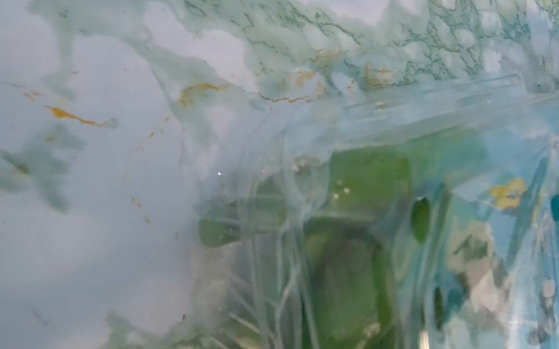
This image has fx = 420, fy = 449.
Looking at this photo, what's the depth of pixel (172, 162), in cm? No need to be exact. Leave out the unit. 13
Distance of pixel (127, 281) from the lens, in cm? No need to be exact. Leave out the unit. 12
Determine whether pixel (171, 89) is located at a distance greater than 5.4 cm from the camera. Yep.
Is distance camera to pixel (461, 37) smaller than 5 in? Nope.
